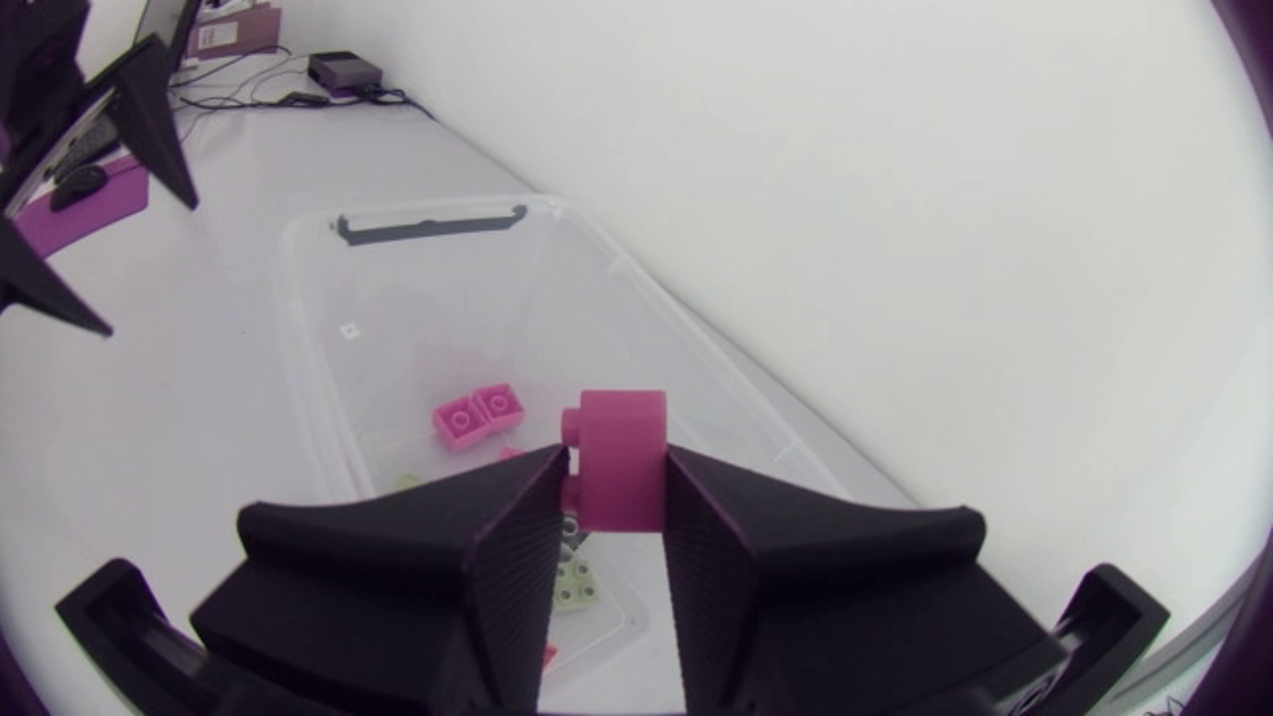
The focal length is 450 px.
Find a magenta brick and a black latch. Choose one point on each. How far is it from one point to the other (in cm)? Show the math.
Magenta brick: pixel (621, 462), depth ≈ 9.9 cm
Black latch: pixel (428, 223), depth ≈ 24.0 cm
Difference across the image ≈ 14.4 cm
Depth difference = 24.0 − 9.9 = 14.1 cm
Distance = √(difference across the image² + depth difference²) = √(14.4² + 14.1²) = 20.2 cm
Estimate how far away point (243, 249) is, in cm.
36.3
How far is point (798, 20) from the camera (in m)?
0.375
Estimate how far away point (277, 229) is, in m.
0.404
